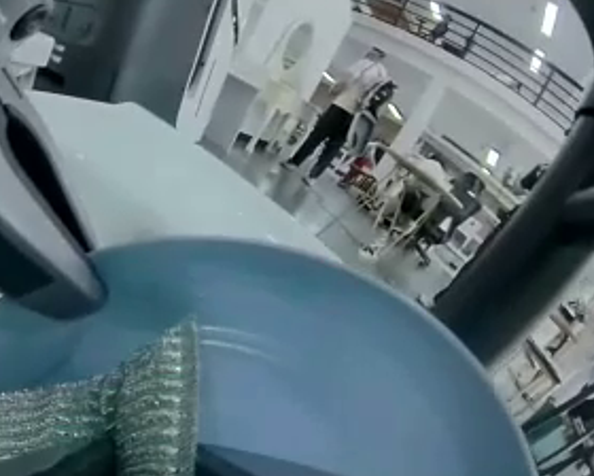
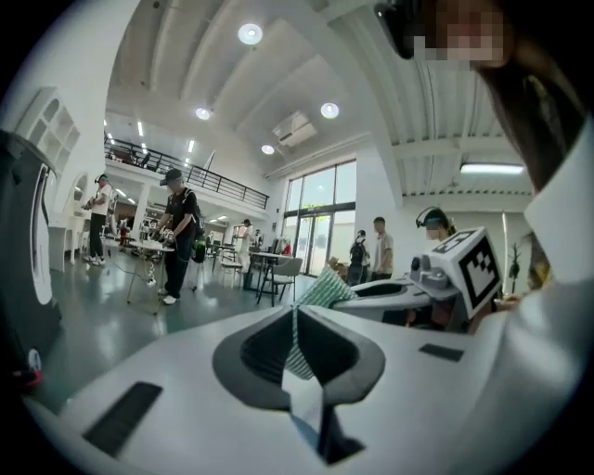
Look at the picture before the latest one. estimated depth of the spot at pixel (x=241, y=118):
8.4 feet
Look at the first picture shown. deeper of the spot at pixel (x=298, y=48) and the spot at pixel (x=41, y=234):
the spot at pixel (x=298, y=48)
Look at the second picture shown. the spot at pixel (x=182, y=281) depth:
4.5 feet
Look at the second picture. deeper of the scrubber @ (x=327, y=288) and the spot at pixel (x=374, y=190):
the spot at pixel (x=374, y=190)
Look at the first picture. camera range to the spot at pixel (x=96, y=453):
0.2 feet
